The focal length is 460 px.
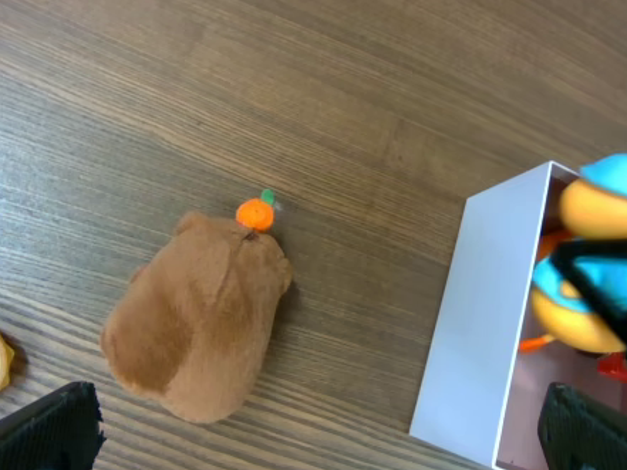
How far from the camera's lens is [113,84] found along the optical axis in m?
0.313

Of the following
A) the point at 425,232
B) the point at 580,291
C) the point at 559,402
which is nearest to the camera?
the point at 559,402

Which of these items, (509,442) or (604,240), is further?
(509,442)

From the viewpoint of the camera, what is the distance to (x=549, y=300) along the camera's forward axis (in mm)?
273

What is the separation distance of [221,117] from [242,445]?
0.222 meters

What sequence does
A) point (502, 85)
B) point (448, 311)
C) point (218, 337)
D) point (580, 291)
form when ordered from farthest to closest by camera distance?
point (502, 85), point (448, 311), point (580, 291), point (218, 337)

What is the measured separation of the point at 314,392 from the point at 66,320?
0.532 feet

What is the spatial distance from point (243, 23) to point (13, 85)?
6.39 inches

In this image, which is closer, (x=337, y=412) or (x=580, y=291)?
(x=580, y=291)

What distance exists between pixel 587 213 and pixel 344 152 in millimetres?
170

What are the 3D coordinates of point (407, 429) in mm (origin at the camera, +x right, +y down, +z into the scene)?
(67, 138, 323)

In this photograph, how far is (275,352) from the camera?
1.008ft

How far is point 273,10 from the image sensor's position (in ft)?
1.184

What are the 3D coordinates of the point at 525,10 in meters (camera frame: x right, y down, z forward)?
(0.204, -0.216, 0.440)

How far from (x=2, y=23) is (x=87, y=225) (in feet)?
0.473

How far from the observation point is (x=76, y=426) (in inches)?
3.41

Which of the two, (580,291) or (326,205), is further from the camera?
(326,205)

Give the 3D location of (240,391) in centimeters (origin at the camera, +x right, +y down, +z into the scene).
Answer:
(-3.7, 8.0, 23.5)

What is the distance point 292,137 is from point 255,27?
0.297 ft

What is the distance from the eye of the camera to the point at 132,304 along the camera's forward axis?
0.223 meters

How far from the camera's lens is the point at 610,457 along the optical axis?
0.071 meters

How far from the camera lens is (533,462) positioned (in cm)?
34.6

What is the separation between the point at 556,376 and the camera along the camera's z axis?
0.367 m
